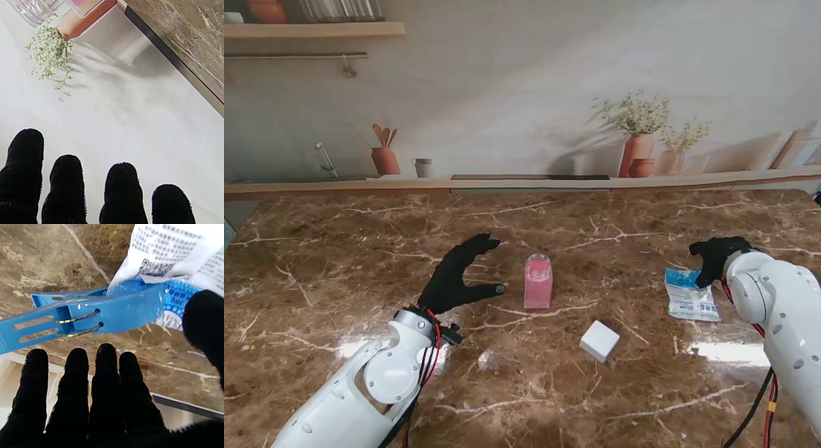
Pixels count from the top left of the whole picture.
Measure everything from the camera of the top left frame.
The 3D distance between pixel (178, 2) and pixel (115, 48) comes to 328 mm.
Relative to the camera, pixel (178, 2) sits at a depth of 349 mm.
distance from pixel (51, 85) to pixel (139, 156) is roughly 279 mm
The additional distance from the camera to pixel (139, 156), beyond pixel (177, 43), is 127 mm.
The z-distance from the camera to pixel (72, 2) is 173 mm.
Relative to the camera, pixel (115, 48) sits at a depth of 668 mm.
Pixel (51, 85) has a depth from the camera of 695 mm.
